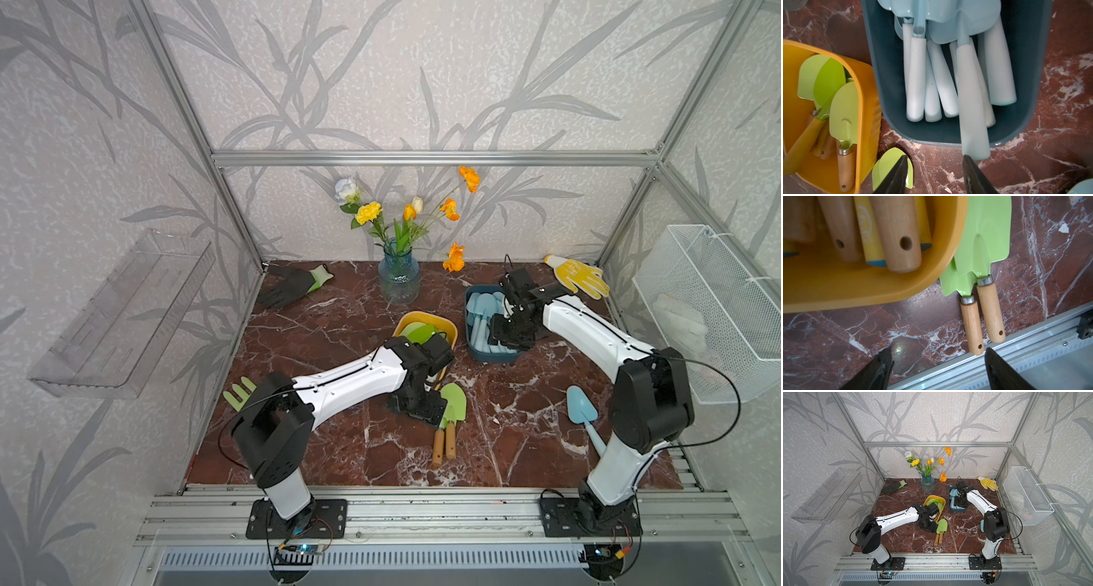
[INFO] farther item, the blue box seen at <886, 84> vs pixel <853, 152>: pixel <853, 152>
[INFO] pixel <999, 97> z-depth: 117 millimetres
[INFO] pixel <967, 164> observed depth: 81 millimetres
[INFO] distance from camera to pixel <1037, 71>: 93 millimetres
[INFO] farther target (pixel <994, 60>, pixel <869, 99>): pixel <869, 99>
